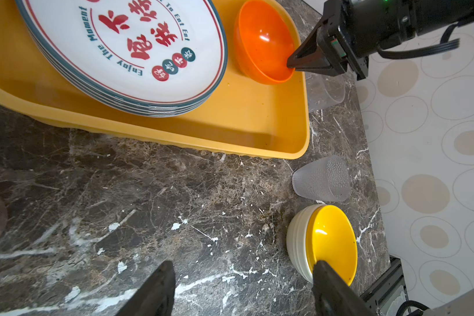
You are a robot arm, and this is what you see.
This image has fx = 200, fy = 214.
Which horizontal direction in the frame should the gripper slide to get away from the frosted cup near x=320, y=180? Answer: Left
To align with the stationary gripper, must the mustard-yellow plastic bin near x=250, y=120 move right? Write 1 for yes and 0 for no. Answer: 0
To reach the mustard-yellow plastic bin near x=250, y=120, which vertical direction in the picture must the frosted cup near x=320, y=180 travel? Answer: Up
